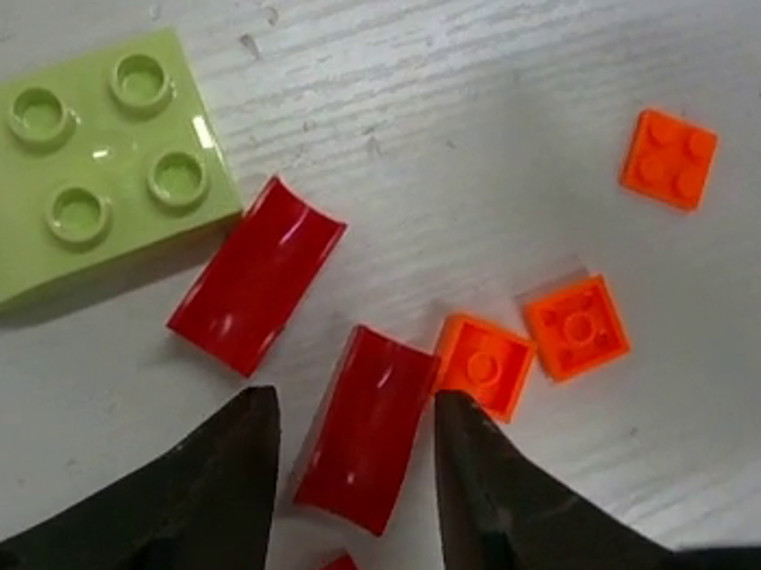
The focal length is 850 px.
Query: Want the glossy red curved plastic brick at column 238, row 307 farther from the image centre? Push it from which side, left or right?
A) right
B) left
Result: A
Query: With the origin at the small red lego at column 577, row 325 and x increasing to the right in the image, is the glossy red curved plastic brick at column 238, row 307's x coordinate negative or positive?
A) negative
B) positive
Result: A
